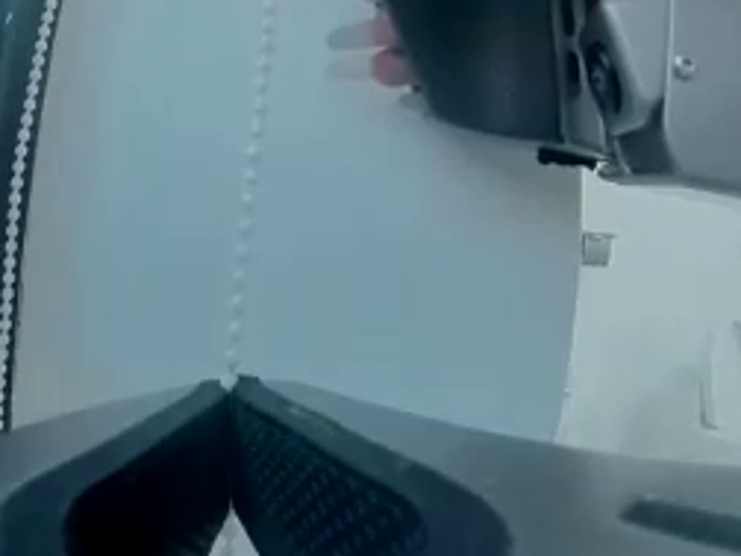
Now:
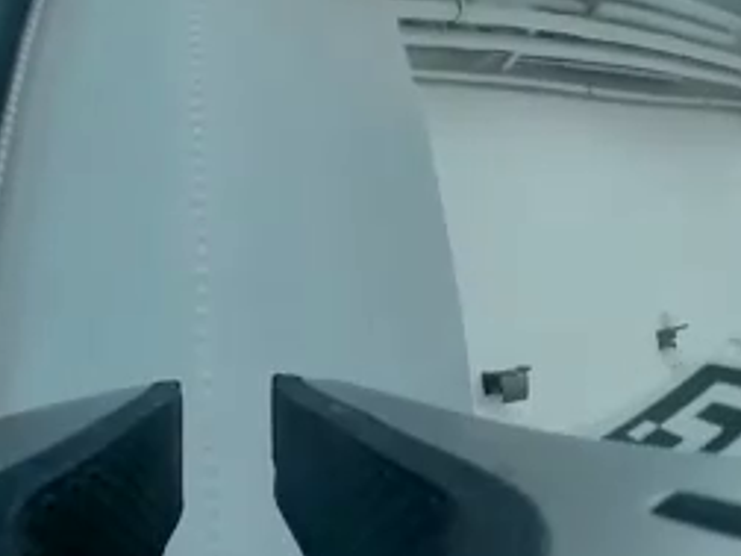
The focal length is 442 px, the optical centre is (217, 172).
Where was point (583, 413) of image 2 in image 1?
[661, 299]
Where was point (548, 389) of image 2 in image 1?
[630, 265]
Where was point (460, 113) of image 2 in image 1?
out of view
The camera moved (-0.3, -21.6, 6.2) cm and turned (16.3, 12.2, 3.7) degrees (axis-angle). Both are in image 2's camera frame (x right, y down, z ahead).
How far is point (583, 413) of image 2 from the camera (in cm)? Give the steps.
In image 1: (661, 299)
Lens distortion: too large to triangulate
Depth ~ 145.1 cm
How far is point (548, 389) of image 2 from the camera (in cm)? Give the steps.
In image 1: (630, 265)
Lens distortion: too large to triangulate
Depth ~ 150.0 cm
